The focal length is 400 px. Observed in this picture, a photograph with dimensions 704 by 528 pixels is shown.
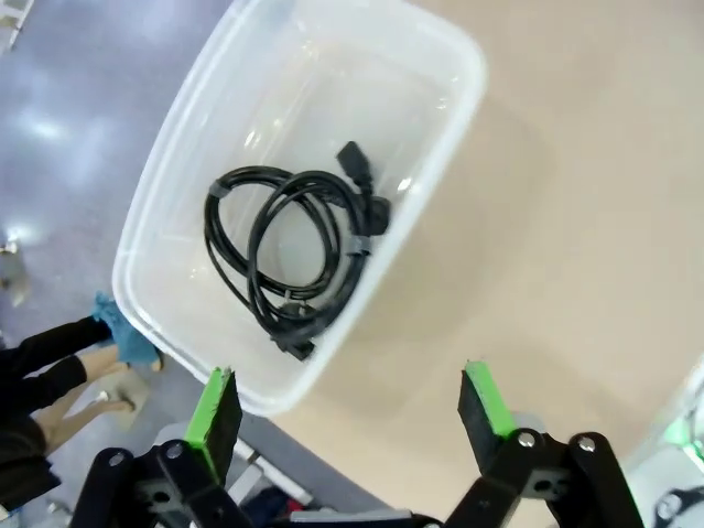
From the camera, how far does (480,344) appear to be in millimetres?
370

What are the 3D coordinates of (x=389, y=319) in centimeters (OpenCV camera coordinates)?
(3.7, 5.4, 38.8)

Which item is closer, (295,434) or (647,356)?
(647,356)

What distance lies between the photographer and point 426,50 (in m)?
0.27

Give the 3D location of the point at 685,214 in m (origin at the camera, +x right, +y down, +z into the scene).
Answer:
(0.342, -0.053, 0.304)

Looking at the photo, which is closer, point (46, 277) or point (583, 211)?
point (583, 211)

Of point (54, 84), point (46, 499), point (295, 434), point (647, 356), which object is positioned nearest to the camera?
point (647, 356)

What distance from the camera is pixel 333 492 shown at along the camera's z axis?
4.663 feet

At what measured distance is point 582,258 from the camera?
0.34 metres

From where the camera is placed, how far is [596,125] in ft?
1.04

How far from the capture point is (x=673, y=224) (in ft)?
1.01

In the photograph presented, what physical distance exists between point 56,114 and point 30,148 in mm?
317

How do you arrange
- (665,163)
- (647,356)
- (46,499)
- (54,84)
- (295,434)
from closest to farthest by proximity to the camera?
1. (665,163)
2. (647,356)
3. (295,434)
4. (54,84)
5. (46,499)

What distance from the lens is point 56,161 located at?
1.63 metres

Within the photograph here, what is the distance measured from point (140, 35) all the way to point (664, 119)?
1933 millimetres

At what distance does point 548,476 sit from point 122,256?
35.4 cm

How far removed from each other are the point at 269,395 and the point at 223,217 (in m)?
0.19

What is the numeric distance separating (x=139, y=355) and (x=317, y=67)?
150.2 centimetres

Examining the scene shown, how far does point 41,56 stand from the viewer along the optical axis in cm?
163.2

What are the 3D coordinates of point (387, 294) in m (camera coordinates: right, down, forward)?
(0.034, 0.030, 0.386)

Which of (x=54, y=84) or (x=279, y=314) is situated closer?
(x=279, y=314)

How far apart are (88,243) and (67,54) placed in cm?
109.5

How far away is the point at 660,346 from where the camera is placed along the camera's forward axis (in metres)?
0.33
